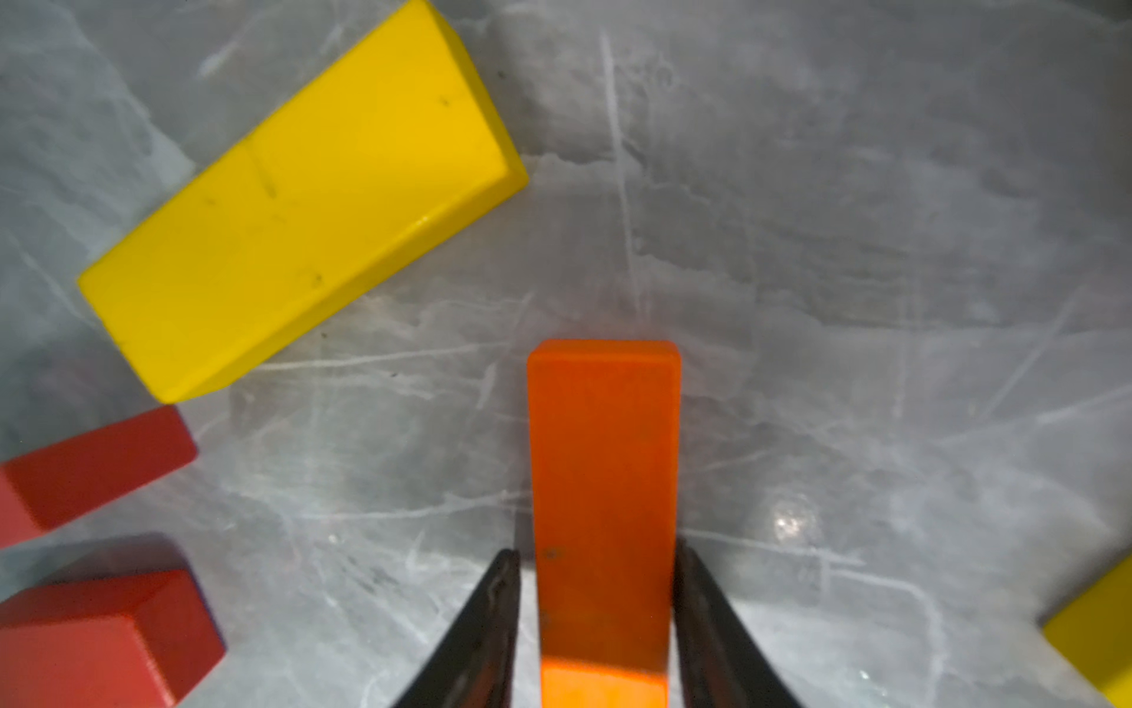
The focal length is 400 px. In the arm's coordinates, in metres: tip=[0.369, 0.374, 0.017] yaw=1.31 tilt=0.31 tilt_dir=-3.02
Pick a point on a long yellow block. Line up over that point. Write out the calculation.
Long yellow block: pixel (383, 158)
Spot straight below the gripper: (582, 572)
Error right in the picture ≈ -0.035 m
Error up in the picture ≈ 0.085 m
Picture right, in the arm's axes = (cos(yaw), sin(yaw)) = (cos(1.31), sin(1.31)) = (0.258, 0.966)
Picture up, in the arm's axes = (-sin(yaw), cos(yaw)) = (-0.966, 0.258)
Move = error right · picture right + error up · picture up = -0.035 · (0.258, 0.966) + 0.085 · (-0.966, 0.258) = (-0.091, -0.012) m
Goal = tip + move = (0.369, 0.374) + (-0.091, -0.012) = (0.278, 0.362) m
Length of the move = √((-0.091)² + (-0.012)²) = 0.092 m
Lined up already (within 0.02 m)? 0.092 ≥ 0.02, so no
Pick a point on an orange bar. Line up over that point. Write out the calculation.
Orange bar: pixel (603, 389)
Spot straight below the gripper: (582, 572)
Error right in the picture ≈ 0.005 m
Error up in the picture ≈ 0.047 m
Picture right, in the arm's axes = (cos(yaw), sin(yaw)) = (cos(1.31), sin(1.31)) = (0.258, 0.966)
Picture up, in the arm's axes = (-sin(yaw), cos(yaw)) = (-0.966, 0.258)
Move = error right · picture right + error up · picture up = 0.005 · (0.258, 0.966) + 0.047 · (-0.966, 0.258) = (-0.044, 0.017) m
Goal = tip + move = (0.369, 0.374) + (-0.044, 0.017) = (0.325, 0.391) m
Length of the move = √((-0.044)² + 0.017²) = 0.047 m
Lined up already (within 0.02 m)? 0.047 ≥ 0.02, so no
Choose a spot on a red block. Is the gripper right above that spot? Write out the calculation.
Red block: pixel (115, 642)
Spot straight below the gripper: (582, 572)
Error right in the picture ≈ -0.118 m
Error up in the picture ≈ -0.020 m
Picture right, in the arm's axes = (cos(yaw), sin(yaw)) = (cos(1.31), sin(1.31)) = (0.258, 0.966)
Picture up, in the arm's axes = (-sin(yaw), cos(yaw)) = (-0.966, 0.258)
Move = error right · picture right + error up · picture up = -0.118 · (0.258, 0.966) + (-0.020) · (-0.966, 0.258) = (-0.011, -0.119) m
Goal = tip + move = (0.369, 0.374) + (-0.011, -0.119) = (0.358, 0.255) m
Length of the move = √((-0.011)² + (-0.119)²) = 0.120 m
Lined up (within 0.02 m)? 0.120 ≥ 0.02, so no
